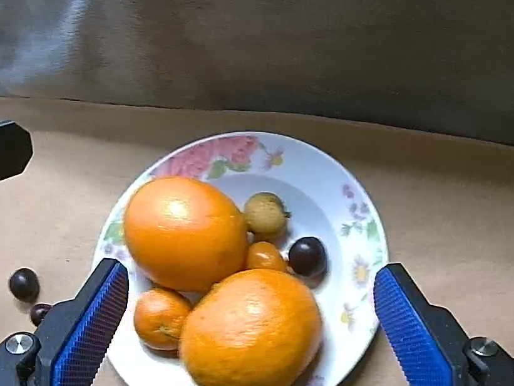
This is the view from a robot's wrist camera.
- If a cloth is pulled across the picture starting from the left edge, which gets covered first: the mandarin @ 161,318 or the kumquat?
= the mandarin
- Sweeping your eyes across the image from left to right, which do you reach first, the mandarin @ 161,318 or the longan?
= the mandarin
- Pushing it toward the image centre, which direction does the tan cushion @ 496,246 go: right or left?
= left
